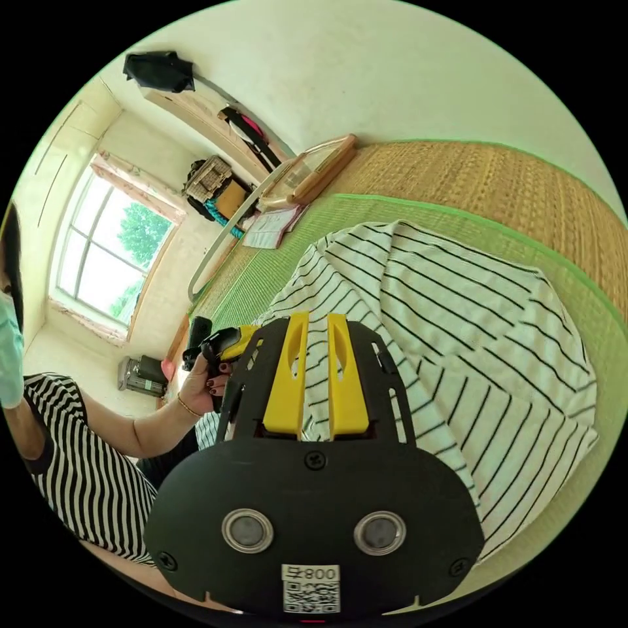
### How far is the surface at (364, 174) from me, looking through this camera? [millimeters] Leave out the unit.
361

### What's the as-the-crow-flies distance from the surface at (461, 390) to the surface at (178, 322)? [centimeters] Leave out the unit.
353.0

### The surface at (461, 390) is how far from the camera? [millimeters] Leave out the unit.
129

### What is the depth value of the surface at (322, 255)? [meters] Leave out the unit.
0.326

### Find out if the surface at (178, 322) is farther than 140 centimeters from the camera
yep

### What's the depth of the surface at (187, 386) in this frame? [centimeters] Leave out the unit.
23.1

